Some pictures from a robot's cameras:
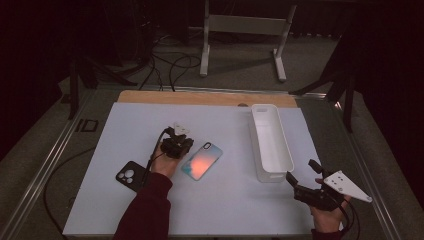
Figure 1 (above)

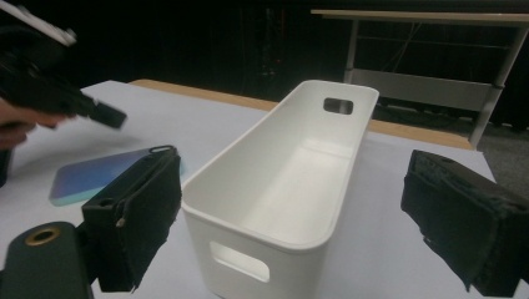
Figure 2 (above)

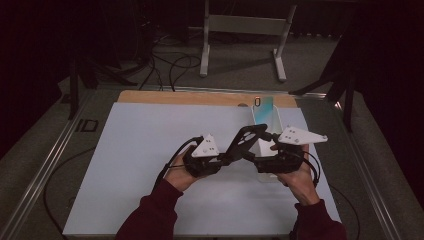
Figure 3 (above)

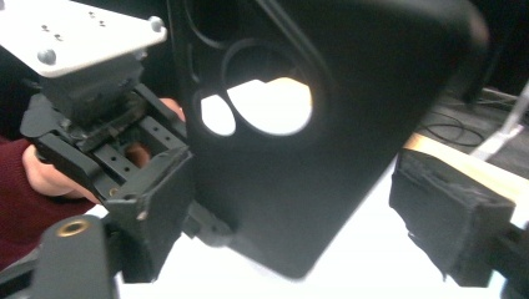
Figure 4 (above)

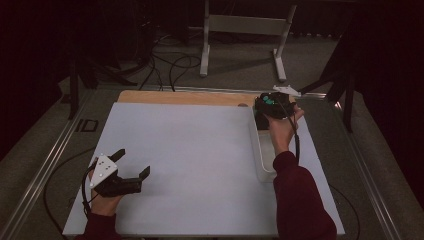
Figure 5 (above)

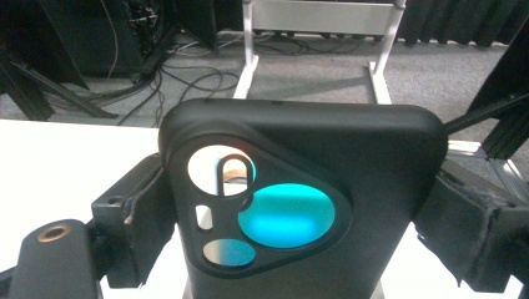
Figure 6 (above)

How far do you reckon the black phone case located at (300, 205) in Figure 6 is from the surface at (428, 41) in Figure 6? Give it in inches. 88.6
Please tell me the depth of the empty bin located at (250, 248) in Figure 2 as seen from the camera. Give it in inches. 5.9
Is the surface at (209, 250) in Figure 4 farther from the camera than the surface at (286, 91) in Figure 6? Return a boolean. false
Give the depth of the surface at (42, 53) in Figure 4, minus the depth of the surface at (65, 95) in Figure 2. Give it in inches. -7.3
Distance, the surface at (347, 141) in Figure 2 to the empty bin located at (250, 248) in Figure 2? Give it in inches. 10.7
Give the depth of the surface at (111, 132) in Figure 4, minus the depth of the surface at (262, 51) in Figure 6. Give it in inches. -64.3
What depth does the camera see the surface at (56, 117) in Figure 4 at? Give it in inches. 6.2
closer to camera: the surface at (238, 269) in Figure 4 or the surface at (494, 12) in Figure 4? surface at (238, 269) in Figure 4
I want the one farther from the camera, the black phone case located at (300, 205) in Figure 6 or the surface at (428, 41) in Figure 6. surface at (428, 41) in Figure 6
